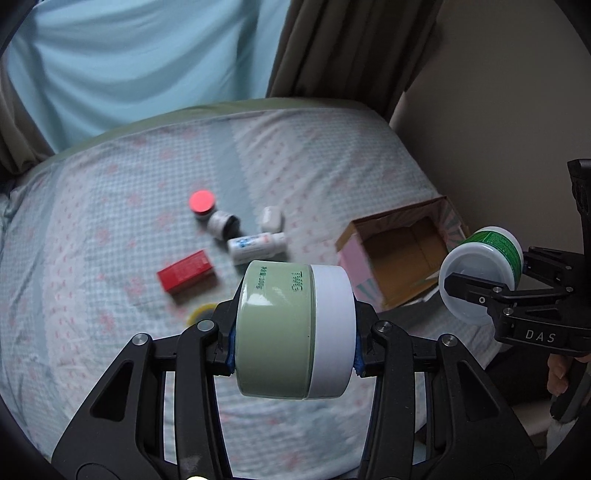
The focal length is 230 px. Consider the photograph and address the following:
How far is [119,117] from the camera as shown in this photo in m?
0.674

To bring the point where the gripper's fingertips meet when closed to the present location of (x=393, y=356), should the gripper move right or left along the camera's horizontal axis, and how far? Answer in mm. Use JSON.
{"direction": "right", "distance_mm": 31}

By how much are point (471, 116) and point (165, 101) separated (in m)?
1.194

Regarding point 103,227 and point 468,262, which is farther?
point 103,227

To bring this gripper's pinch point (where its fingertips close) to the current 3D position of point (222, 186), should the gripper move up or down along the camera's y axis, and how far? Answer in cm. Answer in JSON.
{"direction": "up", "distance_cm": 12.5}

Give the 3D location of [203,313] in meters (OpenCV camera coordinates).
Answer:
(-0.154, 0.147, 0.337)

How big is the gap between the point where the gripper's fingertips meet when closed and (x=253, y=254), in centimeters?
28.8

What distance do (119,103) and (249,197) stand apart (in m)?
0.779

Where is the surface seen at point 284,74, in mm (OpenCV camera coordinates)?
(-44, -546, 693)

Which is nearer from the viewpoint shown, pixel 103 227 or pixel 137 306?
pixel 137 306

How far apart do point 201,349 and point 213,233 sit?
37.8cm

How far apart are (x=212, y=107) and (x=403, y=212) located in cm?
65.3

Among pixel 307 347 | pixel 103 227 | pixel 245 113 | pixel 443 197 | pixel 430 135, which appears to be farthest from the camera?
pixel 430 135

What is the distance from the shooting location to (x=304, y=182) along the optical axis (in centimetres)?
54.8

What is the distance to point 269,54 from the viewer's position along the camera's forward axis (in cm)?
71.0

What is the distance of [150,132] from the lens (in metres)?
0.531

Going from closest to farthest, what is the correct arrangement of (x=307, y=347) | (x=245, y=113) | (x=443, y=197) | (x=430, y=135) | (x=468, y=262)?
(x=307, y=347)
(x=468, y=262)
(x=443, y=197)
(x=245, y=113)
(x=430, y=135)

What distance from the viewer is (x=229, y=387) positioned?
30.6cm

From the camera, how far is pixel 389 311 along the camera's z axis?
42.6cm

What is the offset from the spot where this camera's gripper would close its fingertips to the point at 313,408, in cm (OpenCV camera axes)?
(3.1, 29.2, 17.6)

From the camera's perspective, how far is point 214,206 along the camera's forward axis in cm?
45.3

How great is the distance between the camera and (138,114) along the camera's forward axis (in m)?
0.716

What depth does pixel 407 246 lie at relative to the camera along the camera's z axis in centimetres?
50.9

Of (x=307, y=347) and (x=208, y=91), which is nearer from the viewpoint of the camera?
(x=307, y=347)

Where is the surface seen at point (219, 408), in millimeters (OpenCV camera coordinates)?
(-132, 314, 280)

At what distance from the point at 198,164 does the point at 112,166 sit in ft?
0.899

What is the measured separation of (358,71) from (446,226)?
0.702 metres
